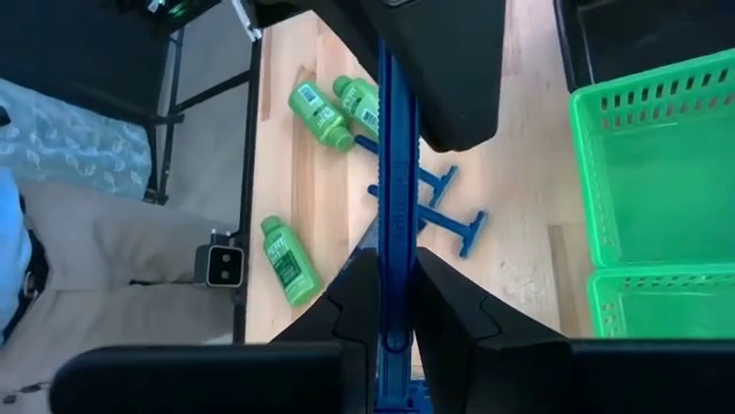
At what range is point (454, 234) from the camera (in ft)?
1.017

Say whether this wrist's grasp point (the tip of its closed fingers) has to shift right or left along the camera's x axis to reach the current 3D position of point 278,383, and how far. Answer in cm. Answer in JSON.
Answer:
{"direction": "left", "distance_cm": 1.9}

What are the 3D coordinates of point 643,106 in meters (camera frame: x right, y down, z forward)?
(0.174, -0.063, 0.233)

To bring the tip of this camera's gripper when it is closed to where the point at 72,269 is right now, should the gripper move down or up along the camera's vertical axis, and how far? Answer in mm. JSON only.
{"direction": "down", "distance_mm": 102}

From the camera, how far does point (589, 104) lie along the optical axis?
0.233 meters

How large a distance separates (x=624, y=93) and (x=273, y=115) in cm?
36.2

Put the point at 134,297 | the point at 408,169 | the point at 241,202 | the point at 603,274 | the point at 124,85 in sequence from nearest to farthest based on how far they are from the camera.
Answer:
the point at 408,169, the point at 603,274, the point at 241,202, the point at 134,297, the point at 124,85

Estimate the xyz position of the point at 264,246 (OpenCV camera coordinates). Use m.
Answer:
(-0.105, 0.041, 0.391)

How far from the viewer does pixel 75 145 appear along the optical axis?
183.5cm

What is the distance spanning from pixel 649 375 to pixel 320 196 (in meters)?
0.368

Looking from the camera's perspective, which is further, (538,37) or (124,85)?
(124,85)

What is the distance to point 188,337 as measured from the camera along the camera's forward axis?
2.865 ft

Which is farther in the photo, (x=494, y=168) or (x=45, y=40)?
(x=45, y=40)

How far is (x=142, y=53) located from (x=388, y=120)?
8.906 feet

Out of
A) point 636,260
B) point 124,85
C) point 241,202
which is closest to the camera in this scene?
point 636,260

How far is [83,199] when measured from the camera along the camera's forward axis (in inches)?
30.64

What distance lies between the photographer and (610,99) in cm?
22.9

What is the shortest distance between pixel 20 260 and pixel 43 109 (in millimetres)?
1587

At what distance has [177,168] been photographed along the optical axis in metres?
2.128

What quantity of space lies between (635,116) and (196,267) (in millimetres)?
404

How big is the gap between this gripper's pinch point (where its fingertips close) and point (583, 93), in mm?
190

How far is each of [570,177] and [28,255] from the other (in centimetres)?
85.1

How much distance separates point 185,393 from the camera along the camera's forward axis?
36mm

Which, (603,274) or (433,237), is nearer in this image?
(603,274)

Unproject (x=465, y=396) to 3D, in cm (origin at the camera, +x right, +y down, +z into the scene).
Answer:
(1.7, 3.2, 6.4)

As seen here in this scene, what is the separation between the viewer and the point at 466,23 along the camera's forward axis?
76mm

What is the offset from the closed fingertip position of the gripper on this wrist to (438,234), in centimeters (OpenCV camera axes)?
(5.0, 0.4, 20.9)
